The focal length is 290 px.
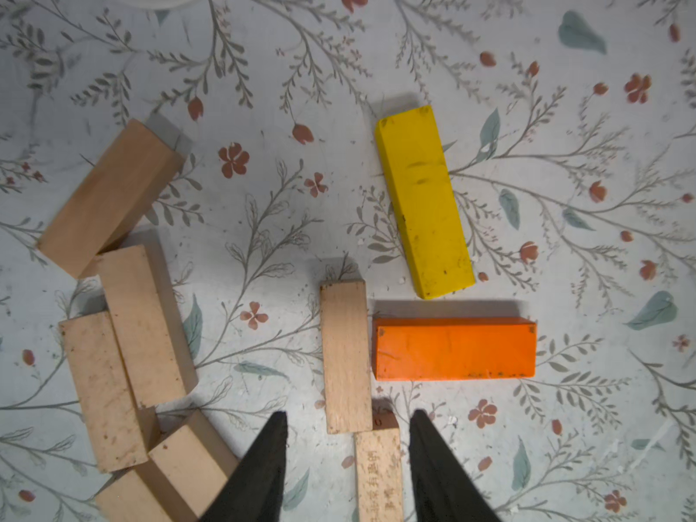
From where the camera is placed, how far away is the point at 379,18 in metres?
0.156

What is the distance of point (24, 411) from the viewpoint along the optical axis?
0.153 metres

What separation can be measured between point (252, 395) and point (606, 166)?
0.774 ft

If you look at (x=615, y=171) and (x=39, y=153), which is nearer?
(x=39, y=153)

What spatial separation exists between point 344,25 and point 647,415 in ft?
0.916

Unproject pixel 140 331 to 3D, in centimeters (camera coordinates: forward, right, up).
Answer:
(14.3, -10.1, -3.2)

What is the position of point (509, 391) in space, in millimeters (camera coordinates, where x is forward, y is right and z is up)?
(175, 95, -72)

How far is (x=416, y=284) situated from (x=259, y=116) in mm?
118

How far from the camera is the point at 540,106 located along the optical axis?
0.166 m

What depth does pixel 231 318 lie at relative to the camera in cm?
15.9

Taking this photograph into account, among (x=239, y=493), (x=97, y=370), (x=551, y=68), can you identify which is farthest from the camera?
(x=551, y=68)

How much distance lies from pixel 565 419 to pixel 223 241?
0.223 meters

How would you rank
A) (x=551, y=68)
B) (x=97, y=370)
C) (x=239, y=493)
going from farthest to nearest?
(x=551, y=68), (x=97, y=370), (x=239, y=493)

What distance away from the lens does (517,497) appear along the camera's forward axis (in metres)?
0.179

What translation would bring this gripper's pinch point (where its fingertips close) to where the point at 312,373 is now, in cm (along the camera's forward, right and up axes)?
(6.9, -2.0, -0.9)

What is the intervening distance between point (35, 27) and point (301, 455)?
0.815ft

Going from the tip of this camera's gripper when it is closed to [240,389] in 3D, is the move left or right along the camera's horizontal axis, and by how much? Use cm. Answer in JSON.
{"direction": "left", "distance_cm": 5.9}

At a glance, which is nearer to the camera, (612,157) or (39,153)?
(39,153)

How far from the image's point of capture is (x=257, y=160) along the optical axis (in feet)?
0.509

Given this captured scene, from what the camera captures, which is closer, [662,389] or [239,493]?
[239,493]

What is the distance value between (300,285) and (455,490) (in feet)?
0.374

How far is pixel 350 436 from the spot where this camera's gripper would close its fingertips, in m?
0.085

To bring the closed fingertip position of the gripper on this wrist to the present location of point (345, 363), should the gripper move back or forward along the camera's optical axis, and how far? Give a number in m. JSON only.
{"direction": "forward", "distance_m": 0.055}

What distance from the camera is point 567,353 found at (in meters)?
0.176

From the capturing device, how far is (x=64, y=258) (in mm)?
139

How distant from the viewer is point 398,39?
157mm

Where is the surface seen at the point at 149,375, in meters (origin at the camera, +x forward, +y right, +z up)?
(0.144, -0.098, -0.053)
